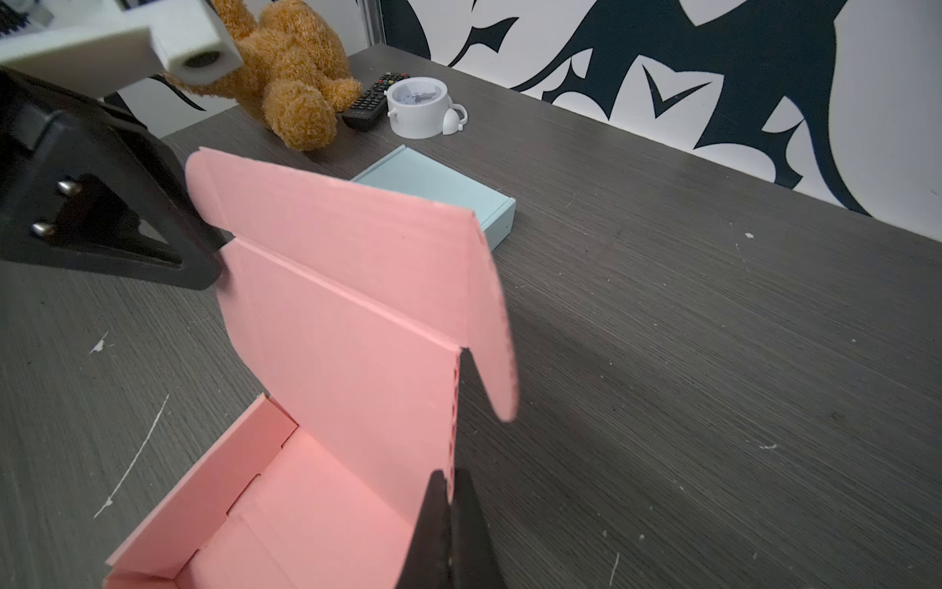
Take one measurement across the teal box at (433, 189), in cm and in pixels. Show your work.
Actual span ≈ 16.3 cm
Opposite edges: (376, 161), (510, 228)
Span in pixels = √((510 − 376)² + (228 − 161)²) = 150 px
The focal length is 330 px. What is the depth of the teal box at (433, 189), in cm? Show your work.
Distance from the camera = focal length × actual span ÷ span in pixels = 330 × 16.3 ÷ 150 = 35.9 cm
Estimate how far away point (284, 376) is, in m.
0.177
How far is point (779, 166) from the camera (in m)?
0.404
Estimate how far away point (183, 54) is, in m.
0.149
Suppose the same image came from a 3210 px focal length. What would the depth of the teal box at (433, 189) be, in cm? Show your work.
Distance from the camera = focal length × actual span ÷ span in pixels = 3210 × 16.3 ÷ 150 = 348.8 cm
